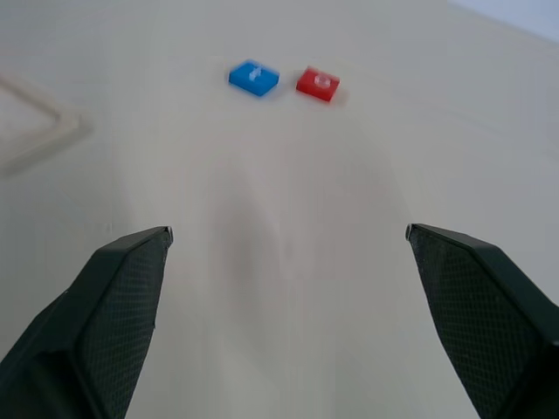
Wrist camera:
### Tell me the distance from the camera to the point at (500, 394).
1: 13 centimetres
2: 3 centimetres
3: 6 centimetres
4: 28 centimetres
3

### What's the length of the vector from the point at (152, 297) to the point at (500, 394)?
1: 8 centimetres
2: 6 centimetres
1

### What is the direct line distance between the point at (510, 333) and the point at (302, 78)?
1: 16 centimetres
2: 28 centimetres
2

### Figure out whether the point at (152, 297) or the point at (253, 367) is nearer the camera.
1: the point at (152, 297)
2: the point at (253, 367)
1

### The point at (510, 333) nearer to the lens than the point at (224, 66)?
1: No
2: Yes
2

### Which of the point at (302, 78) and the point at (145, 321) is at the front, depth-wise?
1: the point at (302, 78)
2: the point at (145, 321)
2

